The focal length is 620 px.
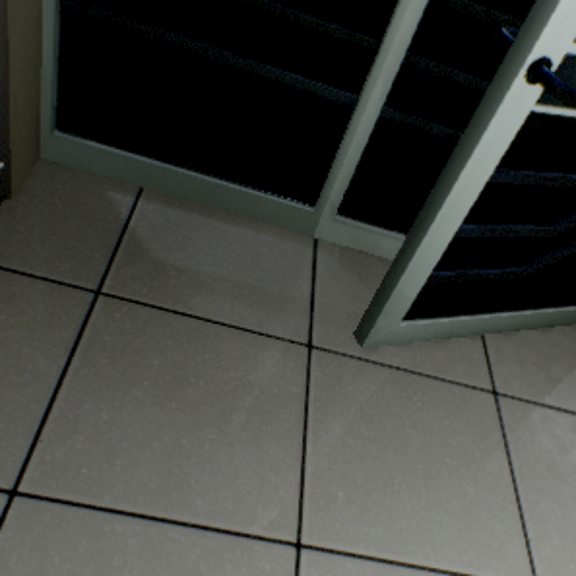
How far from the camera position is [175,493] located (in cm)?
112

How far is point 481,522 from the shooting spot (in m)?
1.26

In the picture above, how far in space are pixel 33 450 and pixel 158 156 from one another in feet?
2.89

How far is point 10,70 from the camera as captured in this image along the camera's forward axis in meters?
1.35

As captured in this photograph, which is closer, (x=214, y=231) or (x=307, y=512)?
(x=307, y=512)

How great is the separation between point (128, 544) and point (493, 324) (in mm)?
1099

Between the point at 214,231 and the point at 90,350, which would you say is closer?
the point at 90,350

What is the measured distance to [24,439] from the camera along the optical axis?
3.66 ft

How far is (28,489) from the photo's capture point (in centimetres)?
105

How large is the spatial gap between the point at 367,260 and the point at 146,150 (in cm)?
68

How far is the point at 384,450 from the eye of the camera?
4.35 feet

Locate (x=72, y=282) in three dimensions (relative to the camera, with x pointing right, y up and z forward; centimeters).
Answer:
(-48, 1, 142)

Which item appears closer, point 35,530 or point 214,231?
point 35,530

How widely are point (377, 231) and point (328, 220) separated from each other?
145 millimetres

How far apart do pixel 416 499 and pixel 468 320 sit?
21.2 inches

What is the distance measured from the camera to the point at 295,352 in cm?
146

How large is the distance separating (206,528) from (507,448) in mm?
751

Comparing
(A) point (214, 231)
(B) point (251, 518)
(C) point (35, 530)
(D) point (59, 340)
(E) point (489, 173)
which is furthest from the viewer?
(A) point (214, 231)

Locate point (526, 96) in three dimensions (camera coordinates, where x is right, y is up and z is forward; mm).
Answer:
(420, 332, 1091)

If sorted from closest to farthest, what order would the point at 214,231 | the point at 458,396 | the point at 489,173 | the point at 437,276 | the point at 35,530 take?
the point at 35,530, the point at 489,173, the point at 437,276, the point at 458,396, the point at 214,231

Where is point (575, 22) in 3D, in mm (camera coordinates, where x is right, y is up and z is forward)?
(466, 425, 1009)

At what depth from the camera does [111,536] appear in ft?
3.40

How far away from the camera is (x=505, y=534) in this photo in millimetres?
1258
